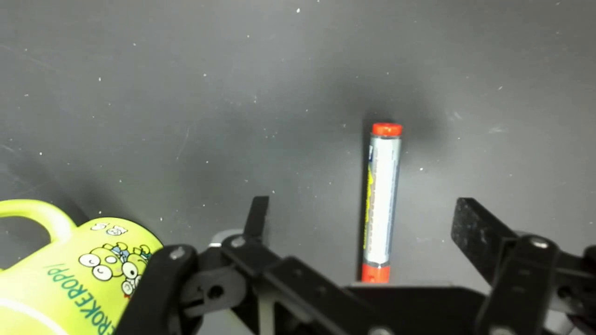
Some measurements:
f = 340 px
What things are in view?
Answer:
A marker, a mug, a gripper and a dark surface.
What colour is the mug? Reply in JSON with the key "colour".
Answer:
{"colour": "yellow-green"}
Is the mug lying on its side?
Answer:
Yes, the mug is lying on its side.
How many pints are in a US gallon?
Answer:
There are 8 pints in a US gallon.
What depth does the camera see the marker at (382, 200) at?
Answer:
The marker at (382, 200) sits about 21.2 cm away.
